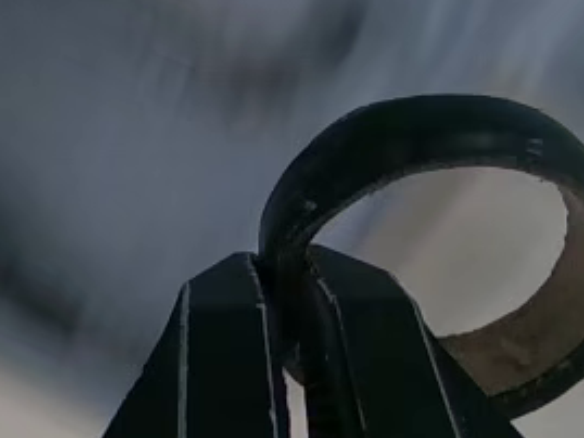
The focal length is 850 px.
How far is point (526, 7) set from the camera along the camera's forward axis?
0.423ft

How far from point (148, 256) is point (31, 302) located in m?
0.02

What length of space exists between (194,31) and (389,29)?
0.03 m

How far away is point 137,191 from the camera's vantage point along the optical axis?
0.454 feet

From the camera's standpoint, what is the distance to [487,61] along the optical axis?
0.13 meters

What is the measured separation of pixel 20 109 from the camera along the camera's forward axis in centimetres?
13.3

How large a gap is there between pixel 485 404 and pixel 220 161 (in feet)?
0.25

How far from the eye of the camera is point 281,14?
128 millimetres

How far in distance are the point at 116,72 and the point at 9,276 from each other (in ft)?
0.12

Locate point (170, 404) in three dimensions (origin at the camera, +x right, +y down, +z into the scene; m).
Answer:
(-0.010, 0.015, 0.067)

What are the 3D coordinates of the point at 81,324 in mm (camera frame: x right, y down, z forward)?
(-36, 18, 141)

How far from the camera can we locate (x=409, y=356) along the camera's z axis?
7.2 cm

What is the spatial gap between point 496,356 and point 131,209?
6.4 cm

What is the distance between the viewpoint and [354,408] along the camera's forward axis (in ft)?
0.22

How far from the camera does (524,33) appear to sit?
130 millimetres

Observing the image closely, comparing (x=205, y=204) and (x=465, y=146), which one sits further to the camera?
(x=205, y=204)

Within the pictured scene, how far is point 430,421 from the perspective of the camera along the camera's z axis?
0.07m

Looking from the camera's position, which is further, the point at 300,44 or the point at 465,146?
the point at 300,44

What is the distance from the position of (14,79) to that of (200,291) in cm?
6.9

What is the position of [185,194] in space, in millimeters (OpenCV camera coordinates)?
(-18, -4, 139)
